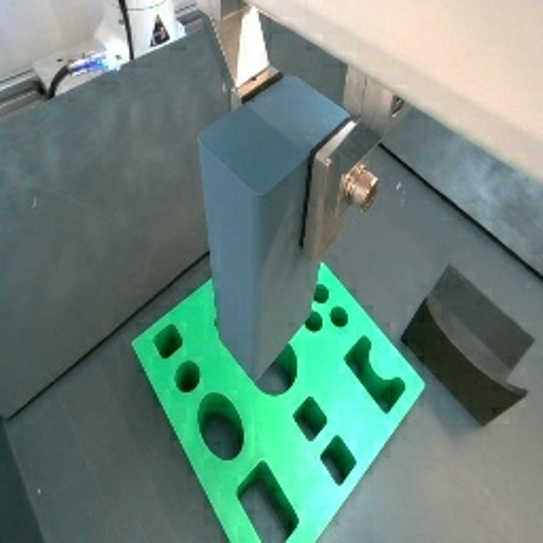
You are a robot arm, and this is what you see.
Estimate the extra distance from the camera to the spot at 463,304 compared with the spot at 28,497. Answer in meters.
0.098
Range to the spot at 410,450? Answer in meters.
0.374
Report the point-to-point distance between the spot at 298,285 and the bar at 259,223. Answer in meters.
0.053
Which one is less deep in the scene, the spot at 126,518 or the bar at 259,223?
bar at 259,223
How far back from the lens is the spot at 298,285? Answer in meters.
0.157
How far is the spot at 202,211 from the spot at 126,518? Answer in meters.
0.325
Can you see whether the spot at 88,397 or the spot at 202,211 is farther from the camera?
spot at 202,211
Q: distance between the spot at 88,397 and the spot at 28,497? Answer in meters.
0.086
